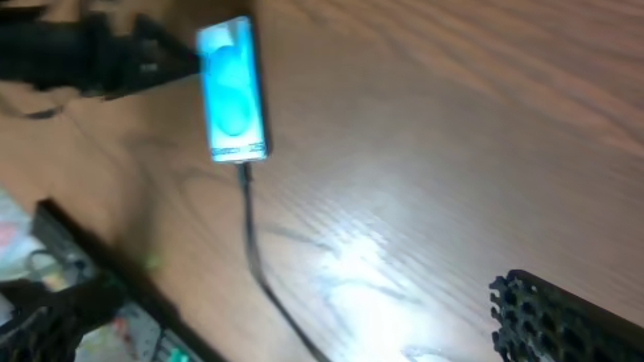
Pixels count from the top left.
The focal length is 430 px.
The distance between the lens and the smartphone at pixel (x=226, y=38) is 43.7cm.
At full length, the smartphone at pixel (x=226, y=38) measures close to 14.1cm.
